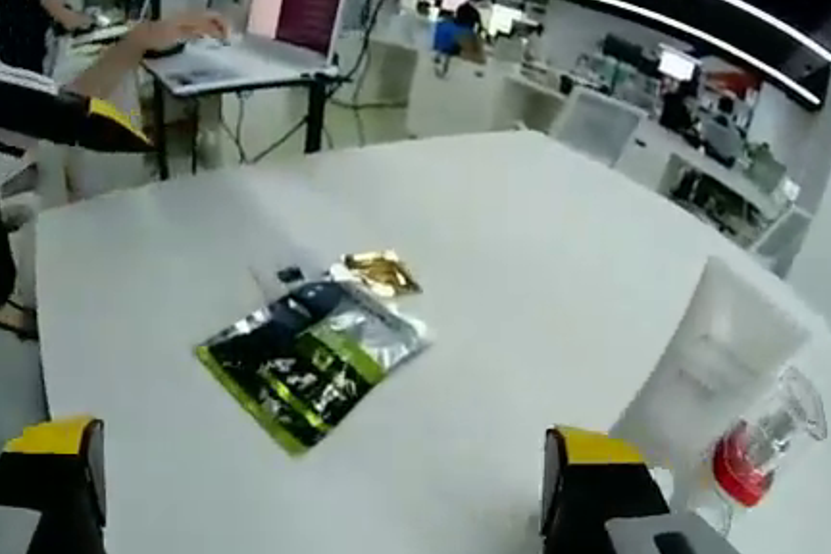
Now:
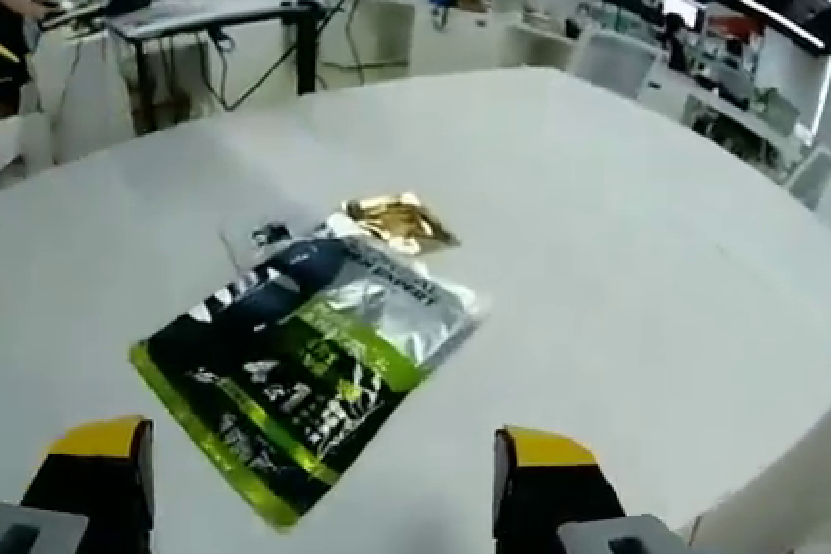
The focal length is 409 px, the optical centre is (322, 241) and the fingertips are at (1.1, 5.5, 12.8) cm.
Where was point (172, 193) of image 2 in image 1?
[208, 233]
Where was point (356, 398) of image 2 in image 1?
[344, 385]
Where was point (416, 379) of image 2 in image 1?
[381, 377]
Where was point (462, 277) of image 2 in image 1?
[420, 315]
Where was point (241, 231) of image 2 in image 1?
[266, 270]
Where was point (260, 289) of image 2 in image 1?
[284, 313]
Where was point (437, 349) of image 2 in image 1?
[398, 360]
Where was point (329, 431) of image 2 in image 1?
[327, 403]
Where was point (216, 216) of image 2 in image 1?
[244, 255]
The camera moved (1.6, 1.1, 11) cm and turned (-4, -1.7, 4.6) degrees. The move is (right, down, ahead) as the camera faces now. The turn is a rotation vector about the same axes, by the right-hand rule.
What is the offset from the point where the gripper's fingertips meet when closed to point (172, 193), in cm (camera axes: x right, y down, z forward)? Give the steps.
Match in image 1: (208, 233)
Lens distortion: too large to triangulate
Depth ≈ 31.8 cm
Right of the camera ≈ -12.4 cm
Down from the camera ≈ -3.9 cm
Offset = (right, down, depth) - fingertips = (-12.4, -3.9, 31.8) - (1.1, 5.5, 12.8) = (-13.5, -9.4, 19.0) cm
Would the fingertips close on that exact spot? no
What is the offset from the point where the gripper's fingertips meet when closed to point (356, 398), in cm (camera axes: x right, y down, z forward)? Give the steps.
Match in image 1: (344, 385)
Lens distortion: small
With the camera's turn undone = (344, 385) rotated by (4, 1.7, -4.6) degrees = (366, 351)
Shift in y = 351 - 398 = -47 px
Pixels from centre = 351 - 241 = 110 px
Depth = (focal length · move down - pixels from centre · move ahead) / shift = (409 · 1.1 - 110 · 11) / (-47) = (449.9 - 1210) / (-47) = -760.1 / (-47) = 16.2 cm
Right of the camera ≈ 1.4 cm
Down from the camera ≈ 6.6 cm
Offset = (right, down, depth) - fingertips = (1.4, 6.6, 16.2) - (1.1, 5.5, 12.8) = (0.3, 1.1, 3.4) cm
Would the fingertips close on that exact spot? no
